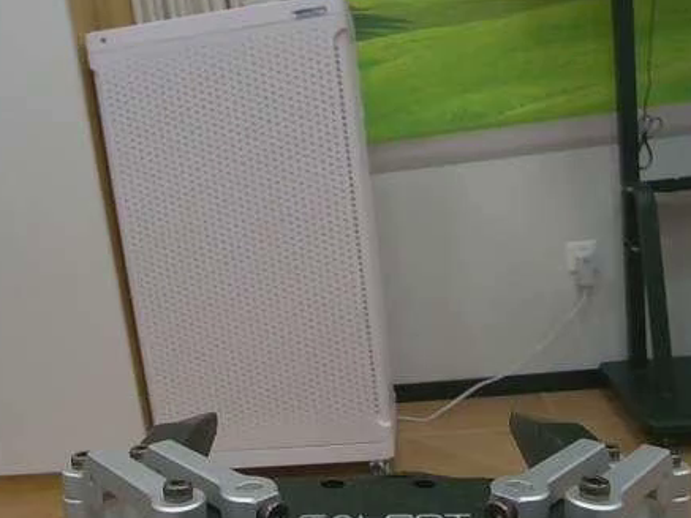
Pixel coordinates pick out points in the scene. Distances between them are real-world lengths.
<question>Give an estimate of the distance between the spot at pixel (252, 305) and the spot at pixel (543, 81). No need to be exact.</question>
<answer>Around 1.0 metres.</answer>
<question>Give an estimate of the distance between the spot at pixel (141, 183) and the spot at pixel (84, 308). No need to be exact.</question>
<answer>Around 0.3 metres.</answer>
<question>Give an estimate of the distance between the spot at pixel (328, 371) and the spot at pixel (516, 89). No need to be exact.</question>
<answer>Around 0.9 metres.</answer>
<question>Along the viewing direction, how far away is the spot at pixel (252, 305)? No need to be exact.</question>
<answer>Its depth is about 1.4 metres.</answer>
